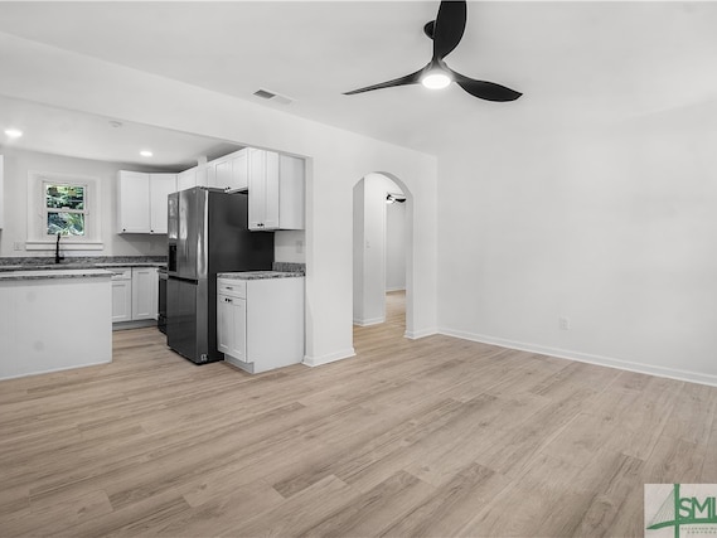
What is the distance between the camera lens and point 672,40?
2.35 m

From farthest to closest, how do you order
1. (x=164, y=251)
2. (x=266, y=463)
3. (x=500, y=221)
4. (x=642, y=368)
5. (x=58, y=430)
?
1. (x=164, y=251)
2. (x=500, y=221)
3. (x=642, y=368)
4. (x=58, y=430)
5. (x=266, y=463)

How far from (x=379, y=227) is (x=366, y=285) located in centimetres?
113

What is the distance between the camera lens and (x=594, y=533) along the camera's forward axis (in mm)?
1574

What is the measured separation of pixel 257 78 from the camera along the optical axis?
2.98 meters

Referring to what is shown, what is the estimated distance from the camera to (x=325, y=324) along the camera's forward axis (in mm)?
4060

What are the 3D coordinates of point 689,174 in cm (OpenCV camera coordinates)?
(292, -83, 337)

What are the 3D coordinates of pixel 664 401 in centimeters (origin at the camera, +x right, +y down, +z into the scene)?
(236, 102, 296)

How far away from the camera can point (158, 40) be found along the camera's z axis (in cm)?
247

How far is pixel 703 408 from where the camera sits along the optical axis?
2.81 meters

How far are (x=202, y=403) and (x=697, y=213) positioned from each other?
4.40 m

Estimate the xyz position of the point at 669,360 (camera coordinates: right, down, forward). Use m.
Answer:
(2.84, 0.84, 3.51)

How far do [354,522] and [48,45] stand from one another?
3228 millimetres

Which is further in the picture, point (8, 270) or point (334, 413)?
point (8, 270)

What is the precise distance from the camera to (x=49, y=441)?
2.42m

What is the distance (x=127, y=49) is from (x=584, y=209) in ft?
13.6

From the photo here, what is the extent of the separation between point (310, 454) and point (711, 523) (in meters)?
1.88

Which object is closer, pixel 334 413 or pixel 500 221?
pixel 334 413

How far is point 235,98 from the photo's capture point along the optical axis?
3.32 meters

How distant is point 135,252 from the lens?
642 centimetres

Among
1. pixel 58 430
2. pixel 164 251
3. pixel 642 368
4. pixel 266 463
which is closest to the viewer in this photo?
pixel 266 463

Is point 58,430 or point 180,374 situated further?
point 180,374

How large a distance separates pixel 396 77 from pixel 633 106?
219 centimetres
